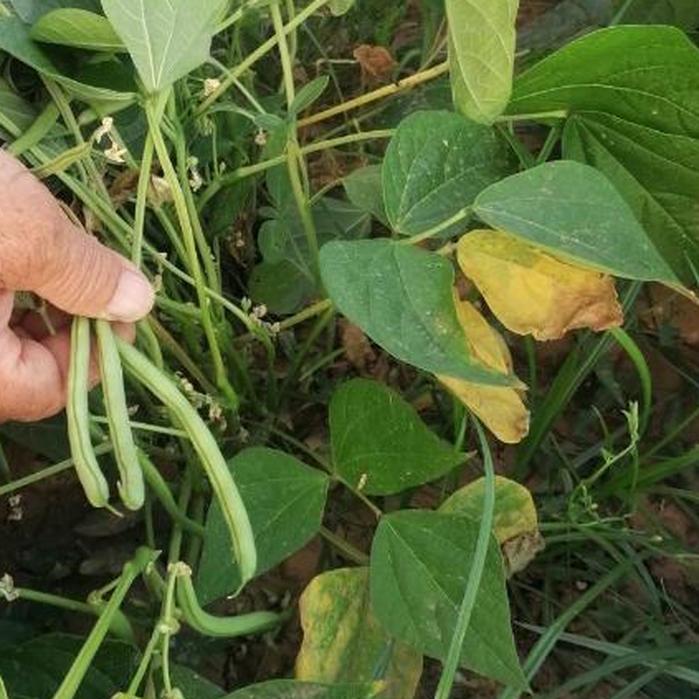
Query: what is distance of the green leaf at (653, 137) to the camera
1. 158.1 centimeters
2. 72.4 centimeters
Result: 2
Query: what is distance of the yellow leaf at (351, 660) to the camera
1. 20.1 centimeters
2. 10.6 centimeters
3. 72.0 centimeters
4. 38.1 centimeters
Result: 3
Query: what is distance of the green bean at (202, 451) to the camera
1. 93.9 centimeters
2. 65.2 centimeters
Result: 2
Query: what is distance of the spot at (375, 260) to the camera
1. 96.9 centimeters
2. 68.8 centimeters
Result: 2
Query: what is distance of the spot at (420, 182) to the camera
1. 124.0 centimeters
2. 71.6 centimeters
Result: 2
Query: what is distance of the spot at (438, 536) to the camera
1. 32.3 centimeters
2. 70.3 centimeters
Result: 2
